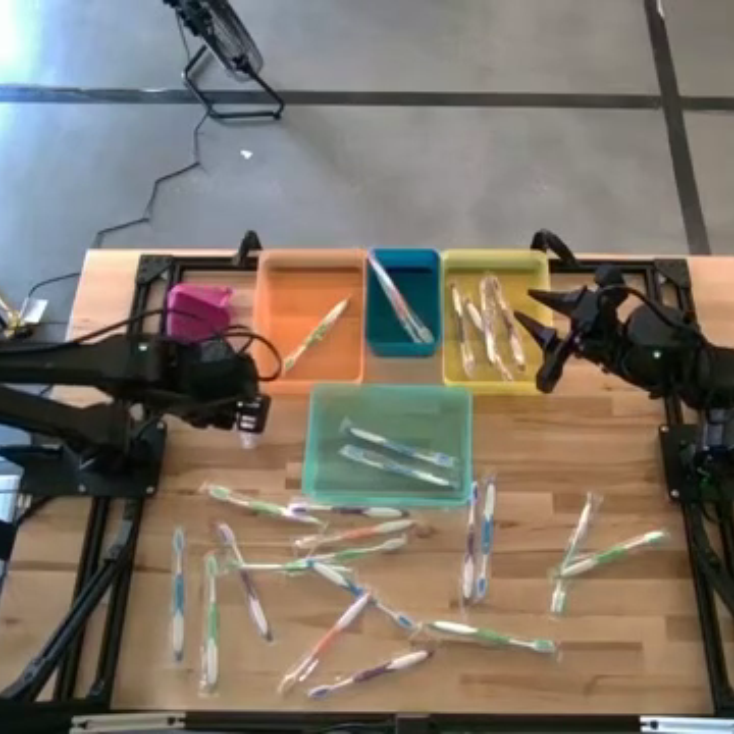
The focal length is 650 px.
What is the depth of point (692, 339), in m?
0.727
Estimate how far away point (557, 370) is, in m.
0.818
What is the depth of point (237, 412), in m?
0.887
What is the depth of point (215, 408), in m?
0.887
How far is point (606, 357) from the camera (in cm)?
81.7
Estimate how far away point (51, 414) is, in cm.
84.7
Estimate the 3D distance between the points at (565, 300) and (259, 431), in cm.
44.7
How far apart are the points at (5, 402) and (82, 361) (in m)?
0.162
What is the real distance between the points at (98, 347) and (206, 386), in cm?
12.7
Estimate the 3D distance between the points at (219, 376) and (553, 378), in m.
0.411
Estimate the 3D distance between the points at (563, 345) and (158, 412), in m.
0.563
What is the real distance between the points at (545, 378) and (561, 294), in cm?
12.8
